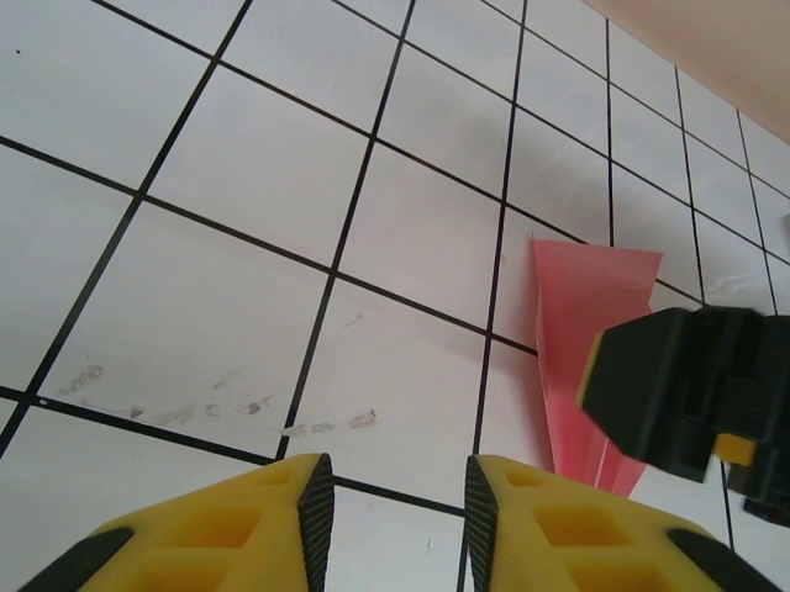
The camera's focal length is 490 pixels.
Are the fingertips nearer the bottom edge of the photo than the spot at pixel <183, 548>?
No

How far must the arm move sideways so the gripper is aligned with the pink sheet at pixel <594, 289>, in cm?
Right: 13.5 cm

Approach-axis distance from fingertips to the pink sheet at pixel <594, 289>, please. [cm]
23.2 cm

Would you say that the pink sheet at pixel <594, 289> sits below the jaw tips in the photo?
No

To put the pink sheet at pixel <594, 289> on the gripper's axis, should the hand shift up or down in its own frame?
Down

